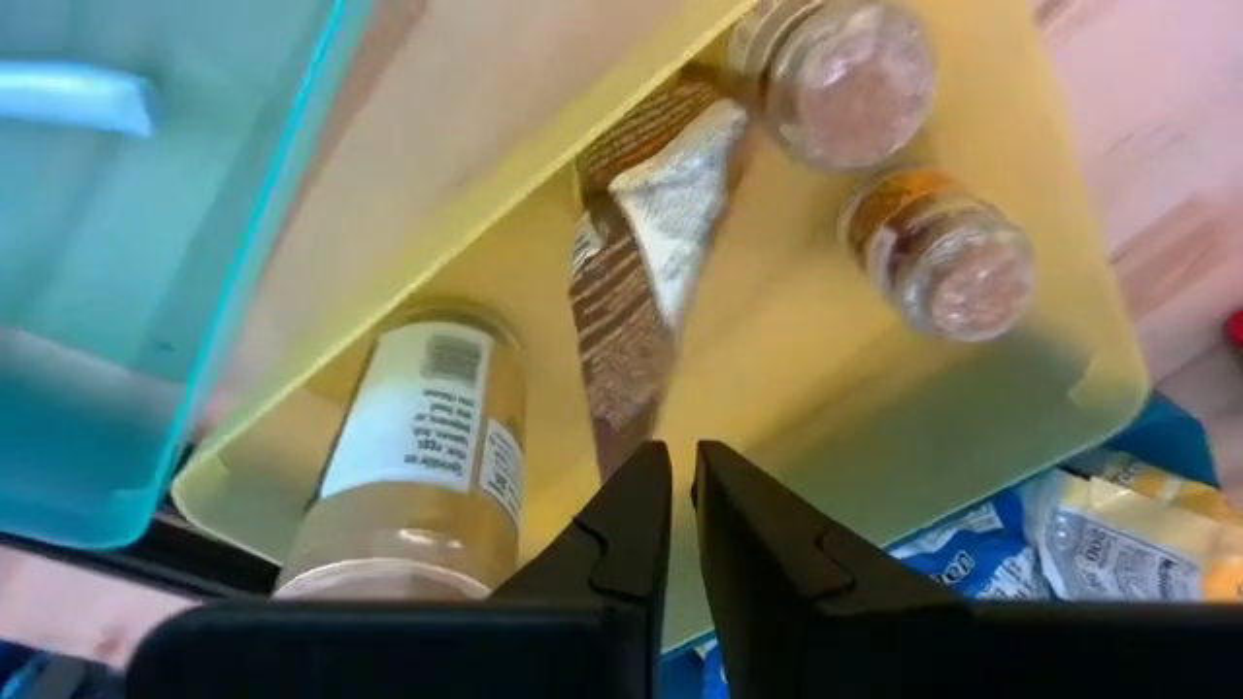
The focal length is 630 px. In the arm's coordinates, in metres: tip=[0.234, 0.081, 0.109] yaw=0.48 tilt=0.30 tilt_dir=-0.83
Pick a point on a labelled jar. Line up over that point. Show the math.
Labelled jar: at (406, 457)
Where the gripper would land: (664, 366)
Error right in the image ≈ -0.064 m
Error up in the image ≈ -0.038 m
Image right, in the arm's axes = (cos(yaw), sin(yaw)) = (cos(0.48), sin(0.48)) = (0.887, 0.462)
Image up, in the arm's axes = (-sin(yaw), cos(yaw)) = (-0.462, 0.887)
Move = error right × image right + error up × image up = -0.064 × (0.887, 0.462) + (-0.038) × (-0.462, 0.887) = (-0.039, -0.063) m
Target = tip + move = (0.234, 0.081) + (-0.039, -0.063) = (0.195, 0.018) m
Length of the move = √((-0.039)² + (-0.063)²) = 0.074 m
Lined up already (within 0.02 m)? 0.074 ≥ 0.02, so no
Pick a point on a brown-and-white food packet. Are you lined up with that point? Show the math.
Brown-and-white food packet: at (641, 272)
Where the gripper would land: (664, 366)
Error right in the image ≈ -0.003 m
Error up in the image ≈ 0.014 m
Image right, in the arm's axes = (cos(yaw), sin(yaw)) = (cos(0.48), sin(0.48)) = (0.887, 0.462)
Image up, in the arm's axes = (-sin(yaw), cos(yaw)) = (-0.462, 0.887)
Move = error right × image right + error up × image up = -0.003 × (0.887, 0.462) + 0.014 × (-0.462, 0.887) = (-0.009, 0.011) m
Target = tip + move = (0.234, 0.081) + (-0.009, 0.011) = (0.225, 0.092) m
Length of the move = √((-0.009)² + 0.011²) = 0.014 m
Lined up (within 0.02 m)? 0.014 < 0.02, so yes
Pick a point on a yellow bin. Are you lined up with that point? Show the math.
Yellow bin: at (1010, 437)
Where the gripper would land: (664, 366)
Error right in the image ≈ 0.132 m
Error up in the image ≈ -0.077 m
Image right, in the arm's axes = (cos(yaw), sin(yaw)) = (cos(0.48), sin(0.48)) = (0.887, 0.462)
Image up, in the arm's axes = (-sin(yaw), cos(yaw)) = (-0.462, 0.887)
Move = error right × image right + error up × image up = 0.132 × (0.887, 0.462) + (-0.077) × (-0.462, 0.887) = (0.153, -0.007) m
Target = tip + move = (0.234, 0.081) + (0.153, -0.007) = (0.387, 0.074) m
Length of the move = √(0.153² + (-0.007)²) = 0.153 m
Lined up (within 0.02 m)? 0.153 ≥ 0.02, so no
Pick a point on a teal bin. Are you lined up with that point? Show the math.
Teal bin: at (134, 253)
Where the gripper would land: (664, 366)
Error right in the image ≈ -0.166 m
Error up in the image ≈ -0.015 m (measured in the arm's xy plane; from this camera angle, the point appears above the landing spot)
Image right, in the arm's axes = (cos(yaw), sin(yaw)) = (cos(0.48), sin(0.48)) = (0.887, 0.462)
Image up, in the arm's axes = (-sin(yaw), cos(yaw)) = (-0.462, 0.887)
Move = error right × image right + error up × image up = -0.166 × (0.887, 0.462) + (-0.015) × (-0.462, 0.887) = (-0.140, -0.090) m
Target = tip + move = (0.234, 0.081) + (-0.140, -0.090) = (0.094, -0.009) m
Length of the move = √((-0.140)² + (-0.090)²) = 0.166 m
Lined up (within 0.02 m)? 0.166 ≥ 0.02, so no
